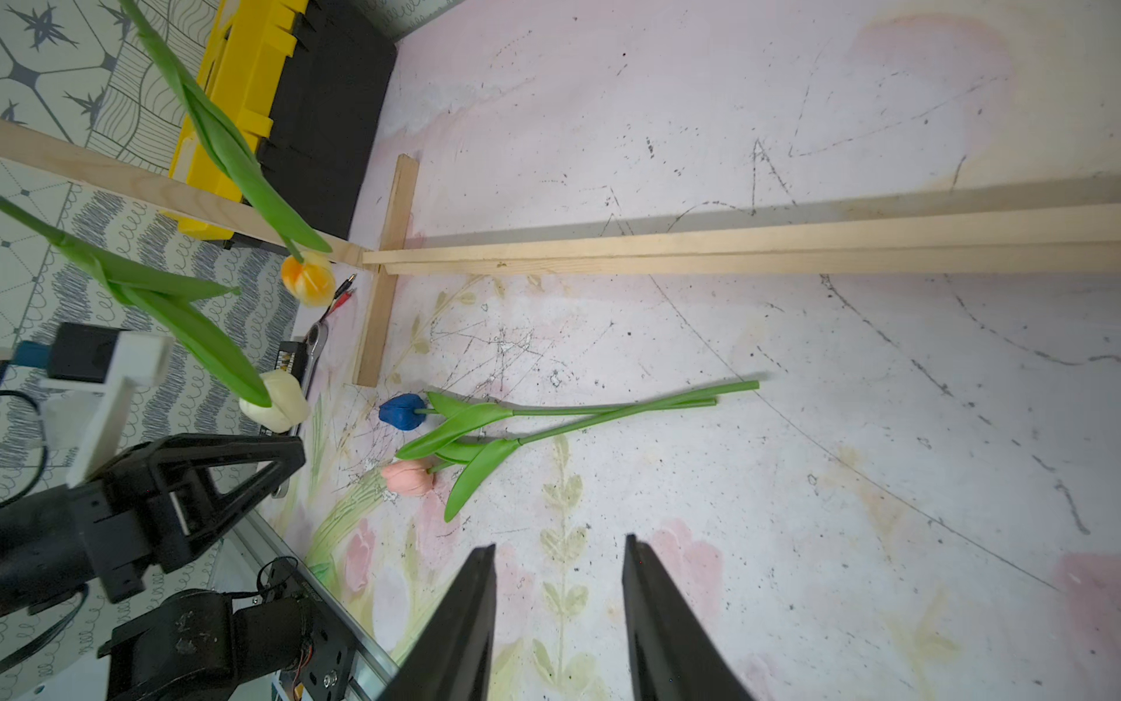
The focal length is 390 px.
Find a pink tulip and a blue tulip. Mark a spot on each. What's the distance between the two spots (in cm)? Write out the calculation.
Pink tulip: pixel (406, 475), depth: about 35.4 cm
Blue tulip: pixel (399, 415), depth: about 37.7 cm
Difference across the image: about 5.0 cm
Depth difference = 37.7 - 35.4 = 2.3 cm
Distance = sqrt(difference across the image^2 + depth difference^2) = sqrt(5.0^2 + 2.3^2) = 5.5 cm
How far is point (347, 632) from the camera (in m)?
0.40
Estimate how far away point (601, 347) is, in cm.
30.0
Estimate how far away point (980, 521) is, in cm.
17.3
